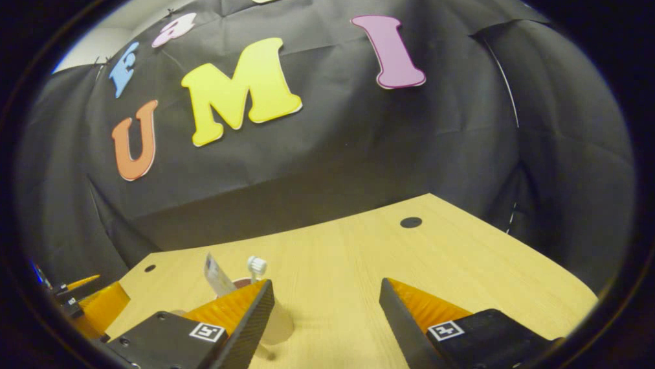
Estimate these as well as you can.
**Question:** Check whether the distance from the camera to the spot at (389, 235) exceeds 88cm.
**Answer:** No.

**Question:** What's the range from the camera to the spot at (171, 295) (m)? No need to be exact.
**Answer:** Approx. 0.32m.

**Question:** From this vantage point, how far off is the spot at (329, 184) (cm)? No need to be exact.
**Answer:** Approx. 57cm.

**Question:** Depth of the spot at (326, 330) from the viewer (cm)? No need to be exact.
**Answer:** Approx. 22cm.

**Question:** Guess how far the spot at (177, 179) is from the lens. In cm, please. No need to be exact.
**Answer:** Approx. 54cm.

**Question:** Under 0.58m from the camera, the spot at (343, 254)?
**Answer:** Yes.

